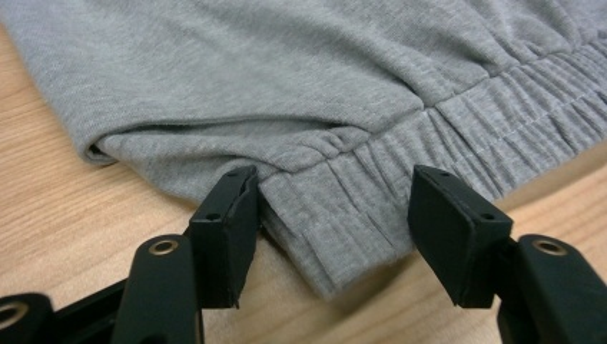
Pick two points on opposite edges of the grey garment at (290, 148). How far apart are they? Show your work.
Physical size ≈ 18.7 cm
Opposite edges: (76, 148), (586, 148)
Apparent size = 586 - 76 = 510 px
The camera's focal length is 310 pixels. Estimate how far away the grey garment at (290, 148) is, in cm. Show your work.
Depth = focal length · physical size / apparent size = 310 · 18.7 / 510 = 11.4 cm
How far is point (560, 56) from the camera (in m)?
0.153
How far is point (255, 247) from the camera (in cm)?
9.1
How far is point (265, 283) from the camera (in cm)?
10.1
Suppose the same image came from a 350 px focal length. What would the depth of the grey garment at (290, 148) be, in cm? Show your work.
Depth = focal length · physical size / apparent size = 350 · 18.7 / 510 = 12.8 cm
